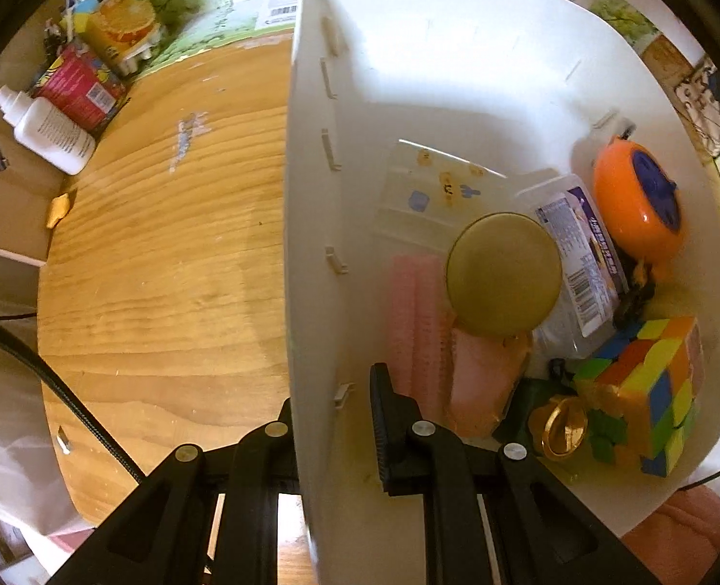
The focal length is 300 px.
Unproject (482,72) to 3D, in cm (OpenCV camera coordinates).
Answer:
(9.9, -17.7, 17.3)

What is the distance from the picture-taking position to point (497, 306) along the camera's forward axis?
11.0 cm

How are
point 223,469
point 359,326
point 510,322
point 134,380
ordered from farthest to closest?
point 134,380 → point 359,326 → point 510,322 → point 223,469

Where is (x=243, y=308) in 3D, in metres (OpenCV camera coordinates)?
(-0.072, 0.010, 0.173)

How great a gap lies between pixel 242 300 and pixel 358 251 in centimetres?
8.0

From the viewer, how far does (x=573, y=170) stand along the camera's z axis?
0.533 ft

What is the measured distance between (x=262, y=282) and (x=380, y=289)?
7.6 cm

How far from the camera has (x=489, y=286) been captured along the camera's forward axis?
0.362 feet

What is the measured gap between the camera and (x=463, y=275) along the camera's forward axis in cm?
11.2

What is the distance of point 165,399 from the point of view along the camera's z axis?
0.541 ft

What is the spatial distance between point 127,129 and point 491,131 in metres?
0.326

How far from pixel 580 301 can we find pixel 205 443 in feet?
0.799

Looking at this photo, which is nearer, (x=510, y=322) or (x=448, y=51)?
(x=510, y=322)

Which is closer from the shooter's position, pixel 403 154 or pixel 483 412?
pixel 483 412

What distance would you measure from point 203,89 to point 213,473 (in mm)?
290

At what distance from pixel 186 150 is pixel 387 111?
0.158 meters

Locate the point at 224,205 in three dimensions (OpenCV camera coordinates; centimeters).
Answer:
(-9.2, -6.0, 18.1)

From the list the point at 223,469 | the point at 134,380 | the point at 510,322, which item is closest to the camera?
the point at 223,469

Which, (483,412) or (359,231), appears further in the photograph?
(359,231)

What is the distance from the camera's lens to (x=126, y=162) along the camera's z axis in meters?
0.187

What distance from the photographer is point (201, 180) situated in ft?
0.603

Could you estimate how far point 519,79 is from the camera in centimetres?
17.2

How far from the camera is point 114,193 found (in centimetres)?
18.4
